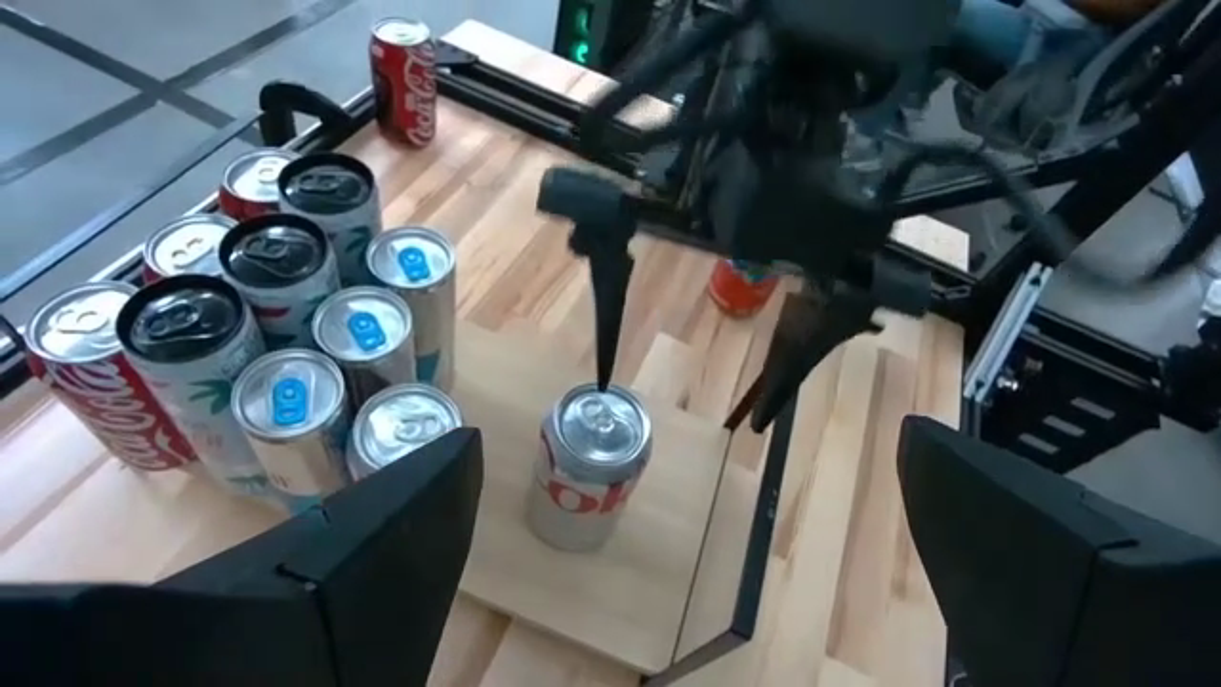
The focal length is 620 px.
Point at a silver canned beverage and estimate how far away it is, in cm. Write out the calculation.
Position in the image: (409, 413)
Edges: (349, 448), (444, 395)
Apparent span = sqrt((444 - 349)^2 + (448 - 395)^2) = 109 px
Real span ≈ 5.5 cm
Depth = focal length * real span / apparent span = 620 * 5.5 / 109 = 31.3 cm
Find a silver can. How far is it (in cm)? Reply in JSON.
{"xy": [290, 401], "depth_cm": 30.7}
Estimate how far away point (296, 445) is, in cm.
30.4
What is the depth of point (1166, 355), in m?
0.724
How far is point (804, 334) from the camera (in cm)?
29.4
